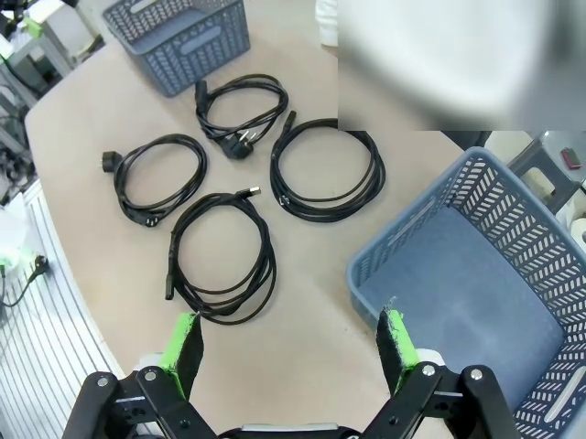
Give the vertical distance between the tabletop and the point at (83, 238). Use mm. 0 mm.
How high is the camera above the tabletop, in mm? 418 mm.
